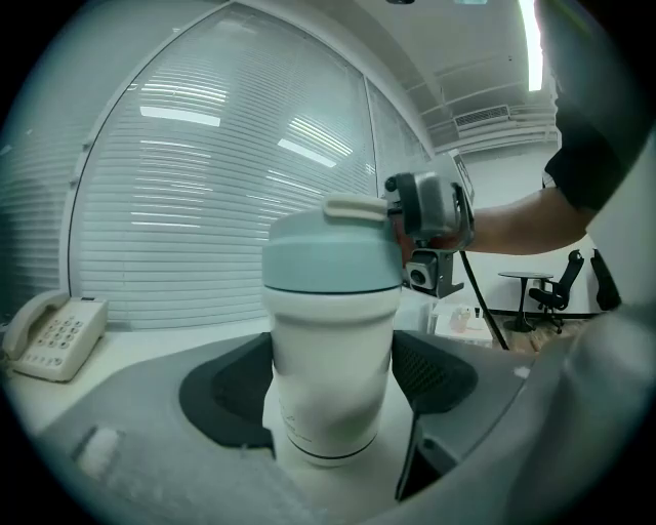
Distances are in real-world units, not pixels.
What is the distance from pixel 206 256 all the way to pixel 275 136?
430 millimetres

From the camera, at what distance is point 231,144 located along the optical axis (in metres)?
0.336

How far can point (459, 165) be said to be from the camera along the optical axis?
104 millimetres

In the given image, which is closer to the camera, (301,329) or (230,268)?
(301,329)

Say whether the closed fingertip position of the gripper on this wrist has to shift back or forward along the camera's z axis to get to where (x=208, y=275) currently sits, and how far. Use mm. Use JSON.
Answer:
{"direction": "forward", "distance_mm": 220}

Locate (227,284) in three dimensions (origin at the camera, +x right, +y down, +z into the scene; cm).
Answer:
(-26.8, 6.5, 36.2)

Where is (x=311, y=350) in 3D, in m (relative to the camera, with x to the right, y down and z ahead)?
(-0.008, 0.040, 0.063)

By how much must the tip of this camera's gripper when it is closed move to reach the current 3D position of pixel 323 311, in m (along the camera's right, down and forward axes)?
(-0.010, -0.033, -0.051)

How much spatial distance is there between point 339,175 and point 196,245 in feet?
1.868

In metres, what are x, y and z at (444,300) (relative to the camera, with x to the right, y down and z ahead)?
(1.215, 0.432, 1.382)

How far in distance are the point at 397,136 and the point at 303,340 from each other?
1.550m

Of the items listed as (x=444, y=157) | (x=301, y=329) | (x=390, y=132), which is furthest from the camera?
(x=390, y=132)

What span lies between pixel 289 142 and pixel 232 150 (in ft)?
0.666

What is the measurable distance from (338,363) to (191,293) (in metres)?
0.418

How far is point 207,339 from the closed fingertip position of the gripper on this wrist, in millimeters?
385

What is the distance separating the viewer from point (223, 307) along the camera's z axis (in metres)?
0.355

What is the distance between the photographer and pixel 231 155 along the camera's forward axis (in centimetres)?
34.2

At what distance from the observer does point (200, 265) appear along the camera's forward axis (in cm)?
31.7

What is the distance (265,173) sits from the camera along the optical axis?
41.4cm

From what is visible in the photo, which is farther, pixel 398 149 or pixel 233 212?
pixel 398 149

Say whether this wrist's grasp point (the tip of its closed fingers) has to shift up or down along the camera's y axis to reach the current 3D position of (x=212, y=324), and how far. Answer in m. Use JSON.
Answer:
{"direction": "down", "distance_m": 0.116}

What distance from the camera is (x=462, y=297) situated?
1.251 m

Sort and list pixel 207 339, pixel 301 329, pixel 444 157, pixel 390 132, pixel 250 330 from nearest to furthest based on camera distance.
pixel 301 329, pixel 444 157, pixel 207 339, pixel 250 330, pixel 390 132

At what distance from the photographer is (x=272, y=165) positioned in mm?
423

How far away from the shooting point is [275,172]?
0.432 meters

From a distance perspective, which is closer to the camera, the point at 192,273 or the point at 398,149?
the point at 192,273

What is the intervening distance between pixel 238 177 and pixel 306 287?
1.494ft
